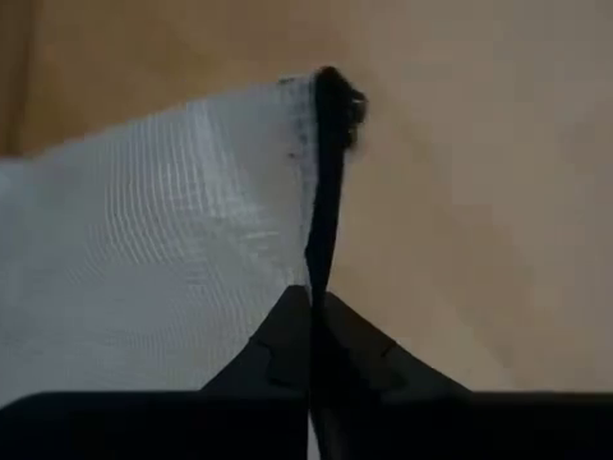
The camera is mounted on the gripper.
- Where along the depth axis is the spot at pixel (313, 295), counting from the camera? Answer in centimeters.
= 9.9
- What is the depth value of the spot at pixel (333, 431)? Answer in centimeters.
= 8.1
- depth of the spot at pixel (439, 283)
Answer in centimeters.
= 20.7
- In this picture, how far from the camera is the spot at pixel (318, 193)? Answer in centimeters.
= 21.0
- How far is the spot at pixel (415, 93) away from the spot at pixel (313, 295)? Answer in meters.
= 0.152
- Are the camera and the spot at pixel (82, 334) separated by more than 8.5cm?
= Yes.
